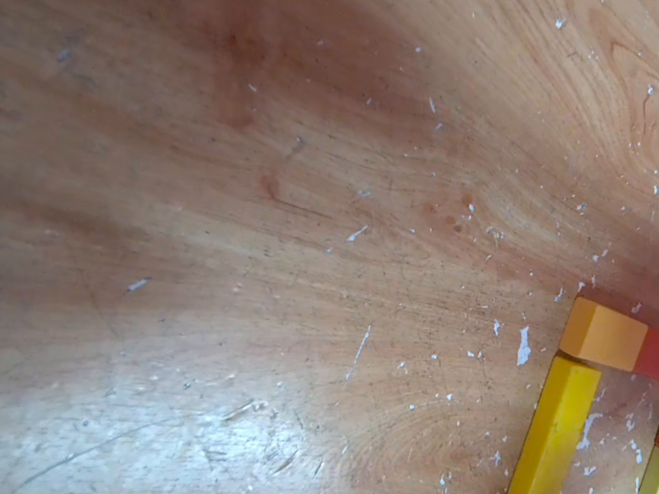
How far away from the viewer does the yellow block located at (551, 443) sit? Roughly 21.6 cm from the viewpoint.
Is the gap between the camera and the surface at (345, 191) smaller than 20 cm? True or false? true
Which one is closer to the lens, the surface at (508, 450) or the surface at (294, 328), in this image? The surface at (294, 328) is nearer.
